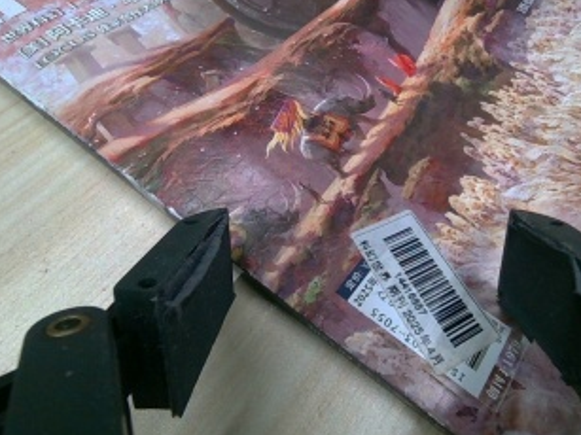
distance from camera to the spot at pixel (x=402, y=311), in centimetres?
11.5 centimetres.
Not the pixel distance, the real one: how far is the spot at pixel (x=231, y=398) from the spot at pixel (x=402, y=311), in centimetres?
5.1 centimetres.
Could you estimate how far the spot at pixel (x=29, y=182) is from the camera, in centimetres?
13.4 centimetres.
Which is closest to the camera between the spot at pixel (x=231, y=398) and the spot at pixel (x=496, y=142)?
The spot at pixel (x=231, y=398).
Where along the depth axis is the spot at pixel (x=273, y=156), counting from the camera, in centimetres?
14.0 centimetres.
How far is the spot at pixel (x=404, y=135) located from the spot at pixel (x=496, y=142), in centimetres?
3.5 centimetres.
How far away from the viewer does the spot at pixel (x=404, y=135) sit, in centimetres?
14.5 centimetres.
